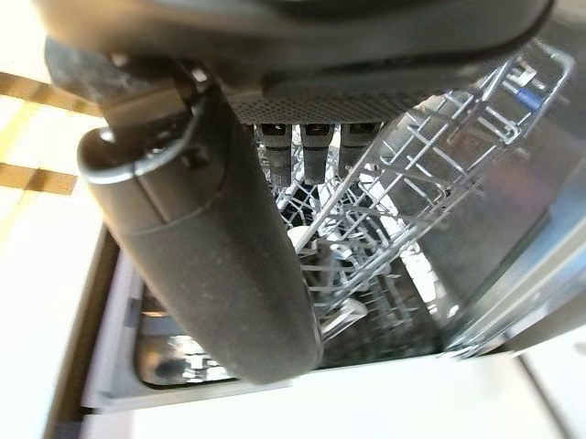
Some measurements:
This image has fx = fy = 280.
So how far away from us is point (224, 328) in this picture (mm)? 72 mm
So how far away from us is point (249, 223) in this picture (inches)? 2.4 in
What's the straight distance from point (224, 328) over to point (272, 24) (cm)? 6.6 cm
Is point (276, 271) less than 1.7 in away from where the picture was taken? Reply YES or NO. NO
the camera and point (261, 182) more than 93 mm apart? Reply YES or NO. NO
